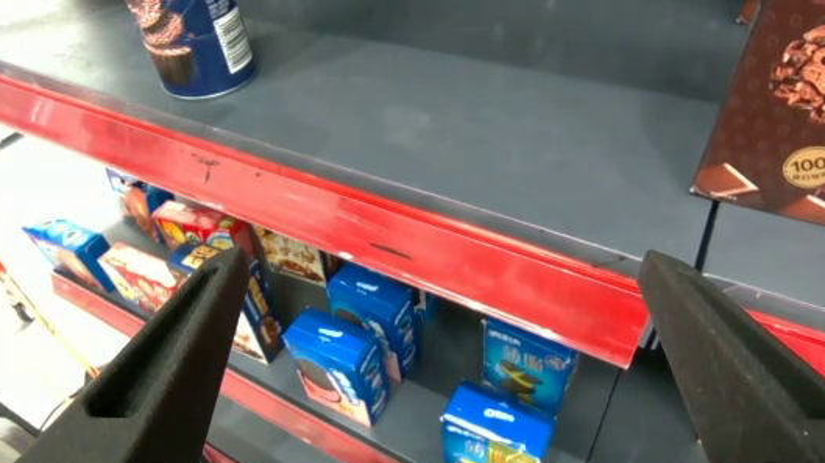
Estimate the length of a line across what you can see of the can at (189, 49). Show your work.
Actual size ≈ 6.4 cm
Edges: (147, 49), (250, 49)
Size in pixels = 250 − 147 = 103 px
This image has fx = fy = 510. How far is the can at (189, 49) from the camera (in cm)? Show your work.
Distance from the camera = focal length × actual size / size in pixels = 510 × 6.4 / 103 = 31.7 cm
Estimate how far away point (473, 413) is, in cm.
50.0
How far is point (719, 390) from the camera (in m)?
0.091
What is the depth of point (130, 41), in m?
0.421
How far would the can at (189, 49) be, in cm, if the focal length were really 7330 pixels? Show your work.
Distance from the camera = focal length × actual size / size in pixels = 7330 × 6.4 / 103 = 455.5 cm
